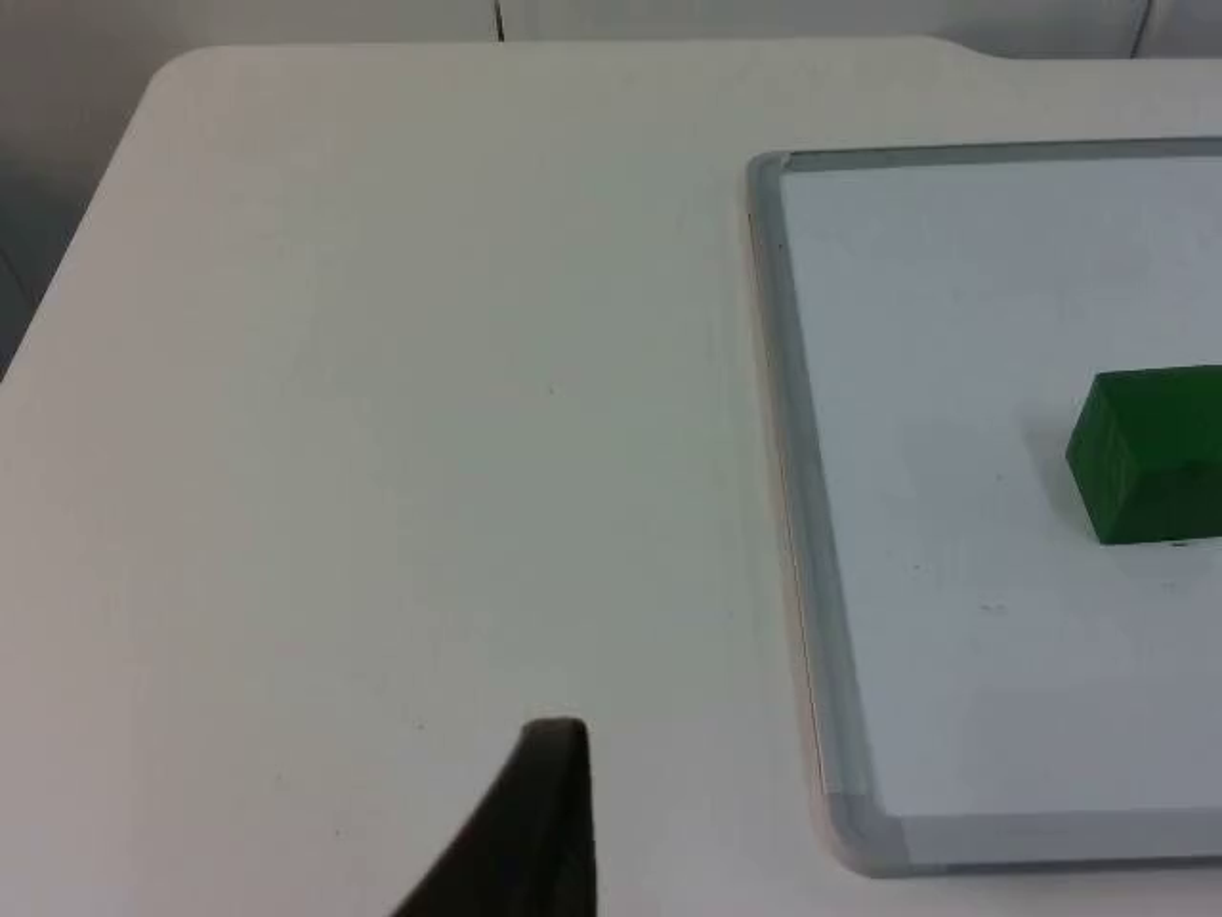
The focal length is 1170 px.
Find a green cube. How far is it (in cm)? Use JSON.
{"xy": [1150, 457], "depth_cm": 42.1}
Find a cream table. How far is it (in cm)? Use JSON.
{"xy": [384, 383], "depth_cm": 53.0}
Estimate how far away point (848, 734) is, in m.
0.412
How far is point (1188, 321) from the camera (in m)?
0.541
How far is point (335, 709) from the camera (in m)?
0.424
